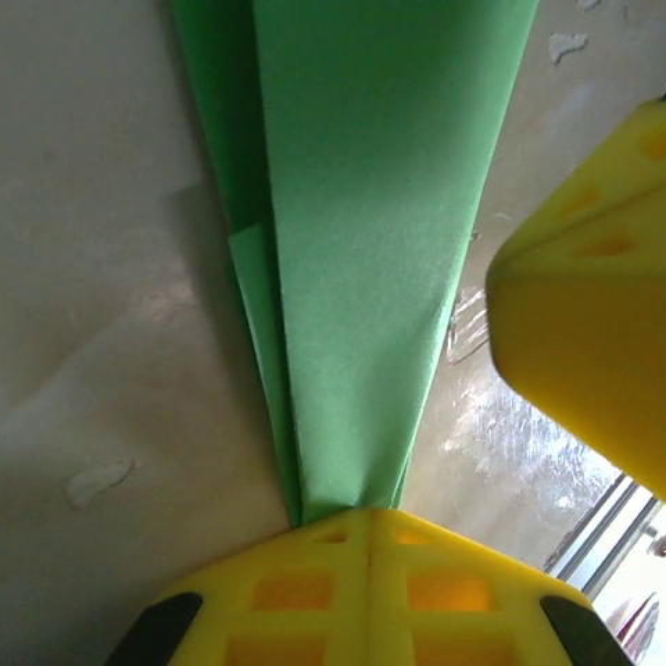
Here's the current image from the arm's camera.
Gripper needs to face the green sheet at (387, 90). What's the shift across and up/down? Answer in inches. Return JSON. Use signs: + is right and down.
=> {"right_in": 0.1, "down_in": -2.8}
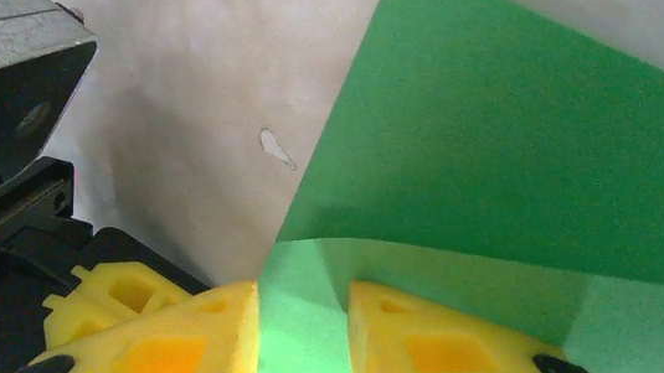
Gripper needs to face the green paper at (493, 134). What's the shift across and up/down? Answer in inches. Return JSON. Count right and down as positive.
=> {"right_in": 1.2, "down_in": -1.5}
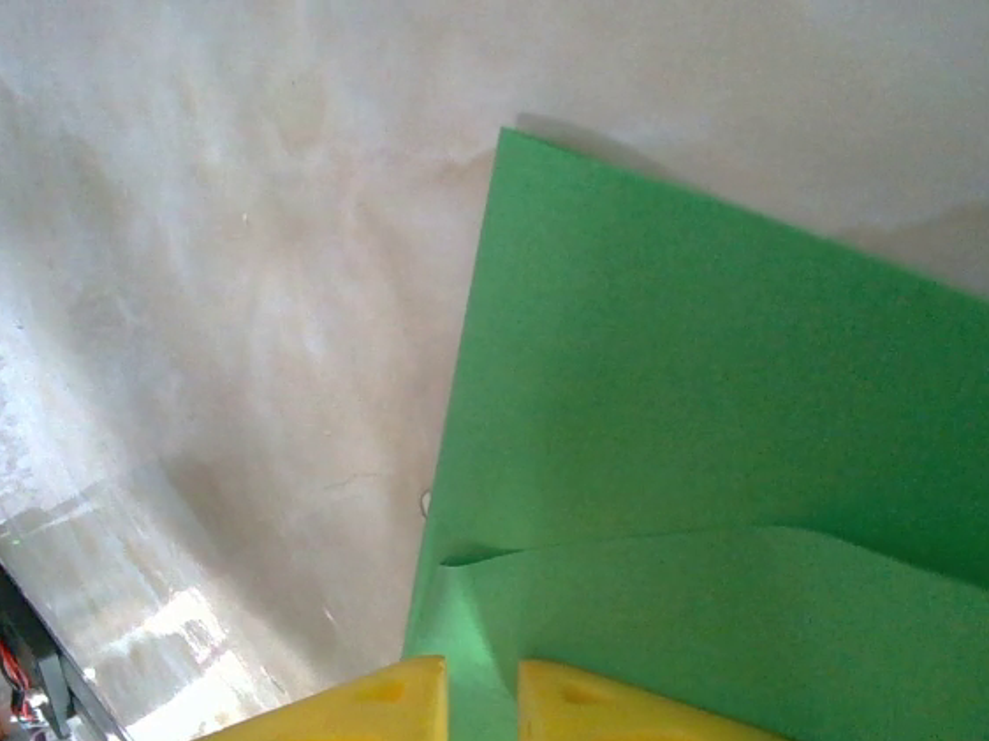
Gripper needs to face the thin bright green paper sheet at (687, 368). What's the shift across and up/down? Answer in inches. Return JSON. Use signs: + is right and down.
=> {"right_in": 0.7, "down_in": -2.0}
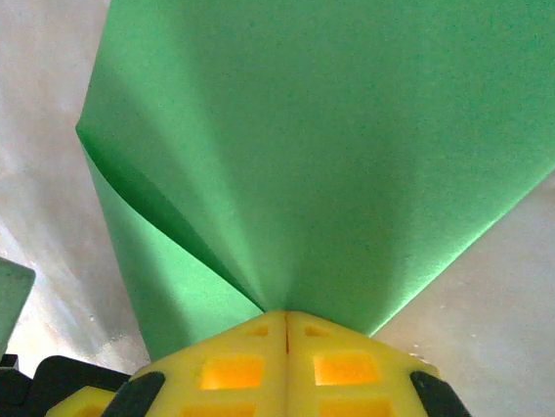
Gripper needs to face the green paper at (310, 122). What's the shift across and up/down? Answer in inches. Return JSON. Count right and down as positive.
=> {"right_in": 0.2, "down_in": -2.0}
